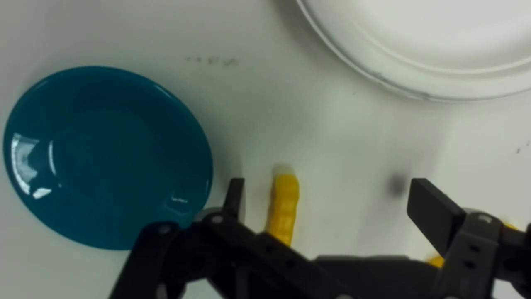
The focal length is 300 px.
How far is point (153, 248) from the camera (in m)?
0.098
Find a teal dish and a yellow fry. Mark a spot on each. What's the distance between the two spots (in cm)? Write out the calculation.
Teal dish: pixel (107, 158), depth ≈ 15.5 cm
Yellow fry: pixel (285, 199), depth ≈ 16.1 cm
Gap across the image ≈ 9.4 cm
Depth gap = 16.1 − 15.5 = 0.6 cm
Distance = √(gap across the image² + depth gap²) = √(9.4² + 0.6²) = 9.4 cm
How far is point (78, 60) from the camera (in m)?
0.145
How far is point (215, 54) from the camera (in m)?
0.146
